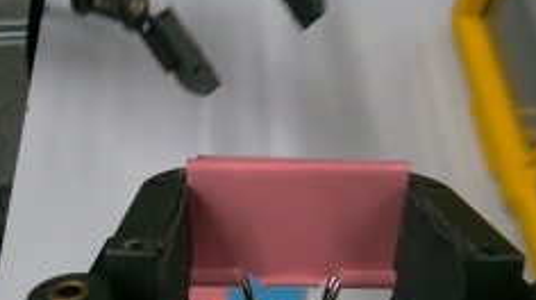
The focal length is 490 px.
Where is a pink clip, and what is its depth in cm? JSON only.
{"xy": [294, 219], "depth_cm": 8.5}
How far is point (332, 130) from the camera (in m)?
0.33
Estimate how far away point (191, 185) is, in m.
0.09
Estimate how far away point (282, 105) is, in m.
0.34
